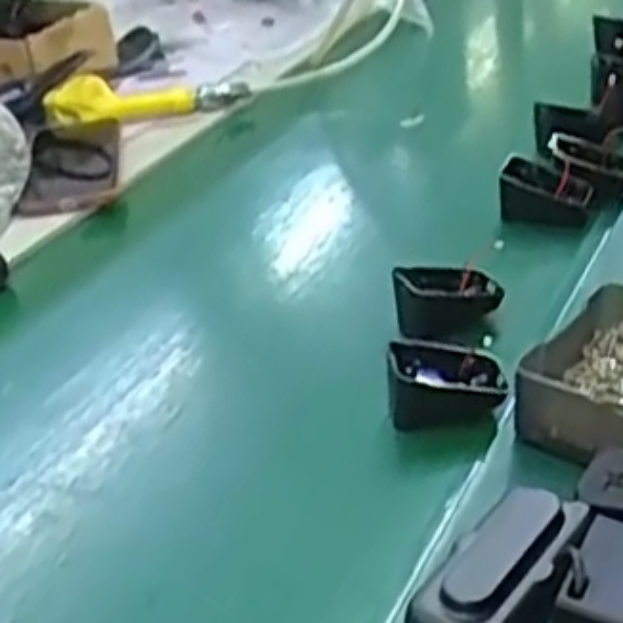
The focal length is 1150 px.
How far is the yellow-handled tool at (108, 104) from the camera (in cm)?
108.0
